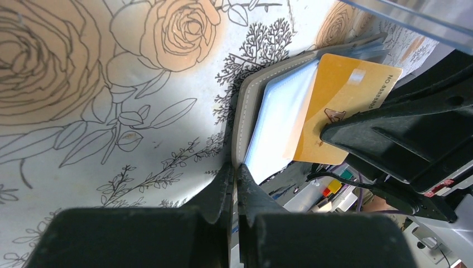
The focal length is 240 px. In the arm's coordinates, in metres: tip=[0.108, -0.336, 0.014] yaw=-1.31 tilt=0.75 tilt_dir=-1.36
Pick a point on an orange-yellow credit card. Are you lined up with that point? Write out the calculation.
Orange-yellow credit card: at (355, 82)
Where the gripper would land if it went straight down: (229, 162)
Gap right in the image: about 0.082 m
Gap up in the image: about 0.033 m
Image right, in the arm's axes = (cos(yaw), sin(yaw)) = (cos(-1.31), sin(-1.31)) = (0.258, -0.966)
Image up, in the arm's axes = (-sin(yaw), cos(yaw)) = (0.966, 0.258)
Move = gap right * image right + gap up * image up = 0.082 * (0.258, -0.966) + 0.033 * (0.966, 0.258) = (0.053, -0.071) m
Target = tip + move = (0.108, -0.336) + (0.053, -0.071) = (0.161, -0.407) m
Distance to move = sqrt(0.053^2 + (-0.071)^2) = 0.089 m
Lined up (within 0.02 m)? 0.089 >= 0.02, so no
